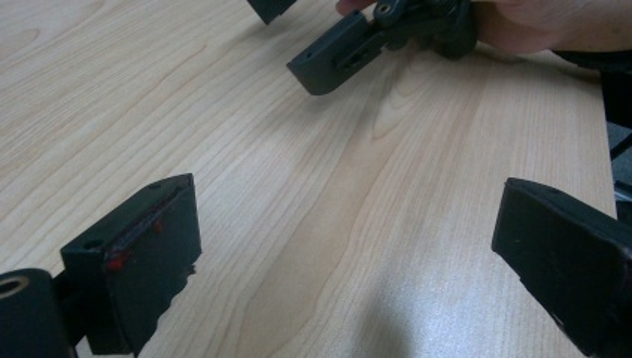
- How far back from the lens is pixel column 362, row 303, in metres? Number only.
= 0.124
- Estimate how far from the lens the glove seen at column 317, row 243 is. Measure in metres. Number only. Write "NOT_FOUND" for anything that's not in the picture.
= NOT_FOUND
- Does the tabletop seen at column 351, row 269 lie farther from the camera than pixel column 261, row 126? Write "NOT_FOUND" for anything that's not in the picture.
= Nope.
